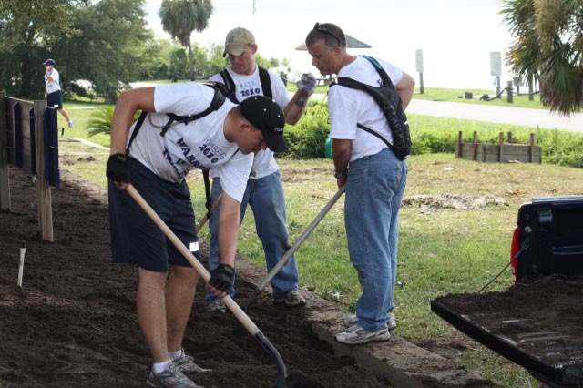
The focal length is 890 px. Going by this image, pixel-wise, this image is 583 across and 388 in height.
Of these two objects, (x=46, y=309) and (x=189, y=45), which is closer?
(x=46, y=309)

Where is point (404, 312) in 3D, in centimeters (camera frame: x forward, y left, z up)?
(649, -82, -87)

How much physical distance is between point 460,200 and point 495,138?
22.2 ft

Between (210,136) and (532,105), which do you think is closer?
(210,136)

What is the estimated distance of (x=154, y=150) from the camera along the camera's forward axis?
465cm

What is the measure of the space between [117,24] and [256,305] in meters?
36.9

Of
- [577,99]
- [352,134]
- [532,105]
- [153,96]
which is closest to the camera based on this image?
[153,96]

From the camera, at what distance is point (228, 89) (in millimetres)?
6109

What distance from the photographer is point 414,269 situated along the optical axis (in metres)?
7.87

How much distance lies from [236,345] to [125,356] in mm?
772

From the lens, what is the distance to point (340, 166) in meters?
5.52

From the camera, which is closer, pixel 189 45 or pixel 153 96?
pixel 153 96

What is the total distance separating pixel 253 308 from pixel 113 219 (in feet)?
6.79

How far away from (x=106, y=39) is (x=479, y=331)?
3934 cm

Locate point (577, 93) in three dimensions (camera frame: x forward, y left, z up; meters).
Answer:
(15.05, -4.83, 1.70)

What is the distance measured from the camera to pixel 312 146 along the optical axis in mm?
17625

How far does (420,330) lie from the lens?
19.9ft

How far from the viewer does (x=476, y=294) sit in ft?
16.4

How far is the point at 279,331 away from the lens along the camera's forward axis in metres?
5.98

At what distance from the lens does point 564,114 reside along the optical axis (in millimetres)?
15406

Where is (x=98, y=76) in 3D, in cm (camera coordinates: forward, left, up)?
(4138, 896, 544)

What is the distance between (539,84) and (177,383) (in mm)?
12428

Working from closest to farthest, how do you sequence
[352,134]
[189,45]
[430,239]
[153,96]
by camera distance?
[153,96] < [352,134] < [430,239] < [189,45]
